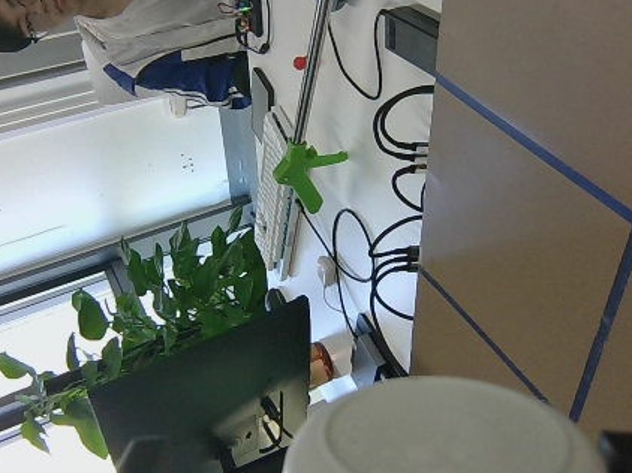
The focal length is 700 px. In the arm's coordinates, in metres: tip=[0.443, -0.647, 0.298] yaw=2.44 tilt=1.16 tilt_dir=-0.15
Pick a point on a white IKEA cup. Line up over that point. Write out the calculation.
White IKEA cup: at (420, 467)
Going straight down, the gripper lands at: (379, 449)
Offset right in the picture ≈ 0.016 m
Offset up in the picture ≈ 0.015 m, after correcting for the viewing angle (in raw pixels, the point is below the landing spot)
Picture right, in the arm's axes = (cos(yaw), sin(yaw)) = (cos(2.44), sin(2.44)) = (-0.764, 0.645)
Picture up, in the arm's axes = (-sin(yaw), cos(yaw)) = (-0.645, -0.764)
Move = offset right × picture right + offset up × picture up = 0.016 × (-0.764, 0.645) + 0.015 × (-0.645, -0.764) = (-0.022, -0.001) m
Target = tip + move = (0.443, -0.647) + (-0.022, -0.001) = (0.421, -0.648) m
Distance to move = √((-0.022)² + (-0.001)²) = 0.022 m
Lined up to begin with (within 0.02 m)? 0.022 ≥ 0.02, so no
